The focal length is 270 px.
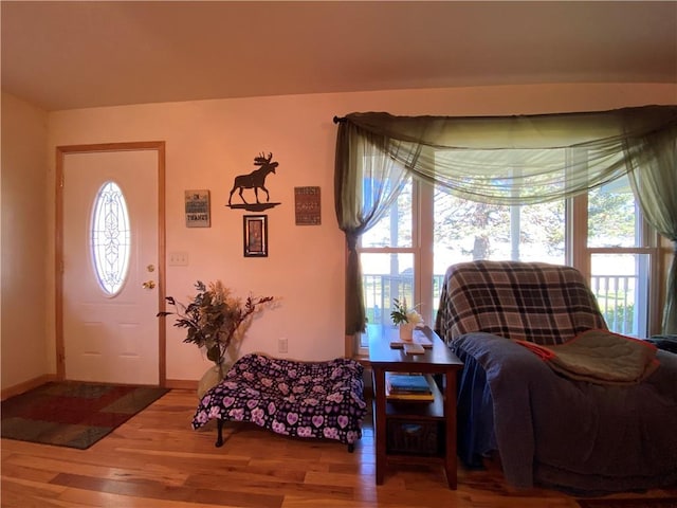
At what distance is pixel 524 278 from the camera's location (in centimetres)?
183

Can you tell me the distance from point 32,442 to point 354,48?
302 cm

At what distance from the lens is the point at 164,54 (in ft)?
5.49

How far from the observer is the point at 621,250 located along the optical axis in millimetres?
2014

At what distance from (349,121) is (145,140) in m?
1.70

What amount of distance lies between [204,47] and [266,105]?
58 centimetres

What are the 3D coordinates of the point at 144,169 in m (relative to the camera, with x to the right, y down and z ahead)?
(-1.62, -0.70, 2.25)

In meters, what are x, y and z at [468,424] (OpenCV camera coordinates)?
(0.66, 0.87, 1.37)

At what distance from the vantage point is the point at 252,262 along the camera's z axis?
218cm

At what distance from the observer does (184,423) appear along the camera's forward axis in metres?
1.77

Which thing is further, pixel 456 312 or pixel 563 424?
pixel 456 312

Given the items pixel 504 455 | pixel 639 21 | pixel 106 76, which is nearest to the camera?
pixel 504 455

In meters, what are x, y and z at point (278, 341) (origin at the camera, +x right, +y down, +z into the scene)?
(-0.48, 0.69, 2.15)

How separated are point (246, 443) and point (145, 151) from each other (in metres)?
2.33

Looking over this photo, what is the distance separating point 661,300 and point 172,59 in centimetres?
380

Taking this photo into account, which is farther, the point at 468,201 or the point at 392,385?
the point at 468,201

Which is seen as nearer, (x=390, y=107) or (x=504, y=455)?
(x=504, y=455)

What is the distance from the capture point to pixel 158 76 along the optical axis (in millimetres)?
1888

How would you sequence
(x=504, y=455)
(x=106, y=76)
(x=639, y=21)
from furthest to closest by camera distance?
(x=106, y=76) > (x=639, y=21) > (x=504, y=455)

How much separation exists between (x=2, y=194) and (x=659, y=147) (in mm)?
4815

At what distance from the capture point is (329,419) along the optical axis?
1.49 metres

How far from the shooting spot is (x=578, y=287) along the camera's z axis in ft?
5.86

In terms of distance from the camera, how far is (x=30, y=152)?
222 centimetres
